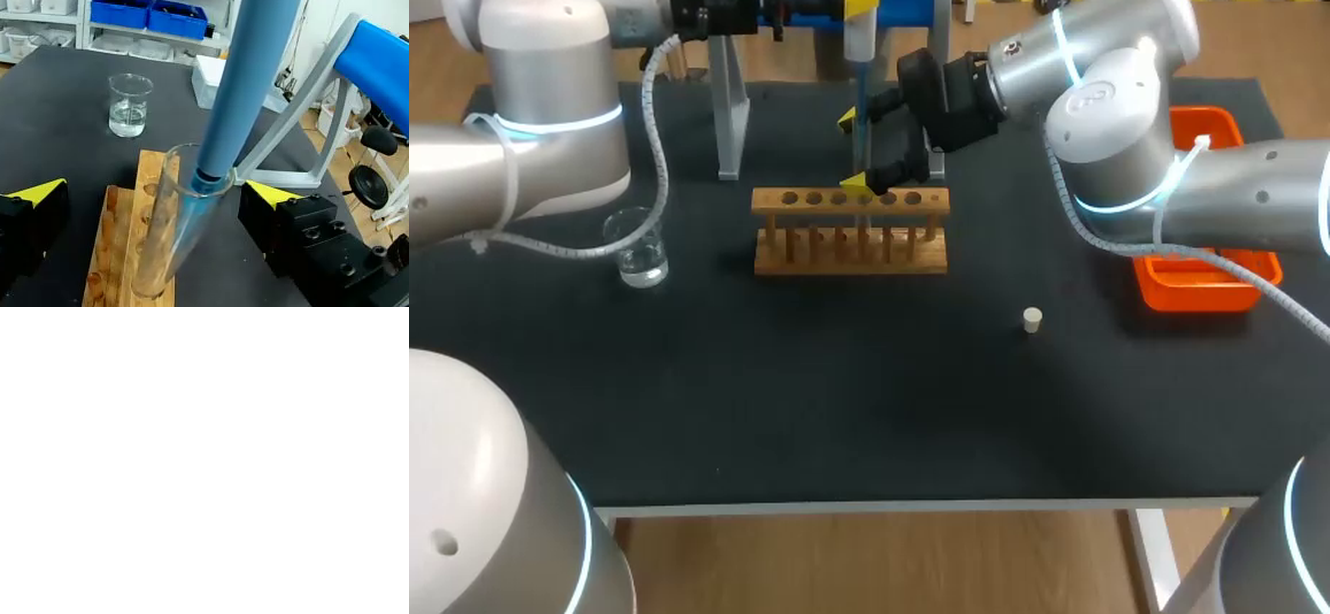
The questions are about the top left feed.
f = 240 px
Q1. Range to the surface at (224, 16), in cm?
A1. 200.2 centimeters

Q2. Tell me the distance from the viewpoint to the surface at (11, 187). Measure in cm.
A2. 23.0 centimeters

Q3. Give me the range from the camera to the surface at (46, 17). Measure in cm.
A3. 132.0 centimeters

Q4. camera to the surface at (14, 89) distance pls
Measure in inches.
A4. 13.8 inches

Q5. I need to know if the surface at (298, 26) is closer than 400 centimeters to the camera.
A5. Yes

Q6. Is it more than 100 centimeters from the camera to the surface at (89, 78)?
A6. No

